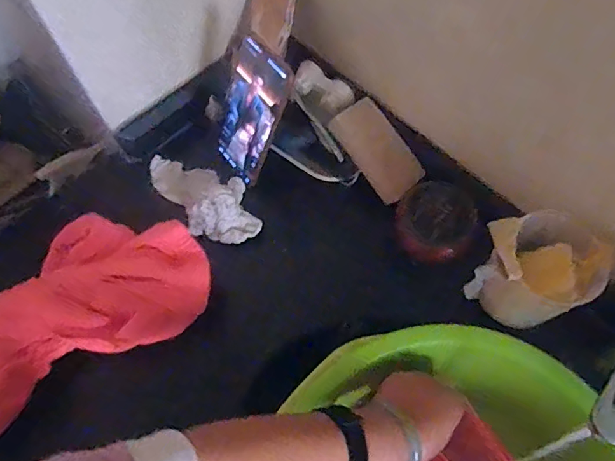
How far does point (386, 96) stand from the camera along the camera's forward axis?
0.54 metres

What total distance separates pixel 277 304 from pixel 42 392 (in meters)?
0.23

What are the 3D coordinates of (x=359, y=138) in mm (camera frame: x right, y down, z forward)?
(62, -107, 562)

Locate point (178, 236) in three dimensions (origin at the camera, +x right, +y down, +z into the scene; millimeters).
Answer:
(-127, 7, 487)

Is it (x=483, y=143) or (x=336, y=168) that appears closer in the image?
(x=483, y=143)

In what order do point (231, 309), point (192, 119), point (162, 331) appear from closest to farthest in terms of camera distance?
point (162, 331)
point (231, 309)
point (192, 119)

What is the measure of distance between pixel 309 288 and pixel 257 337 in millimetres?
74

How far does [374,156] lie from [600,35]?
9.88 inches

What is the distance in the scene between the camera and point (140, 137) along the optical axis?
0.58m

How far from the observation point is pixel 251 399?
18.76 inches

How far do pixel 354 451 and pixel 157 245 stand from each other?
26.6 cm

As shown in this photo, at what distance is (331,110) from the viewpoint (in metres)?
0.56

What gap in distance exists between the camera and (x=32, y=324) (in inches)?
18.00

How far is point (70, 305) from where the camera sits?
46.4 centimetres

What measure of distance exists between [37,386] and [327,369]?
0.890 feet

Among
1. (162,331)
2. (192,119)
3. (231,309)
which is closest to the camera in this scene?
(162,331)

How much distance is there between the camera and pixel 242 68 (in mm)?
514

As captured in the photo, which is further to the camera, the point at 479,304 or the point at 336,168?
the point at 336,168

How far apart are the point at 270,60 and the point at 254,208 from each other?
0.534 feet

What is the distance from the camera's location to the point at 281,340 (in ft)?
1.64

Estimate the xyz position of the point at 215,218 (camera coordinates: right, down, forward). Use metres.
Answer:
(-0.099, -0.013, 0.537)

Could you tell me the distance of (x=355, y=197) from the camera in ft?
1.80
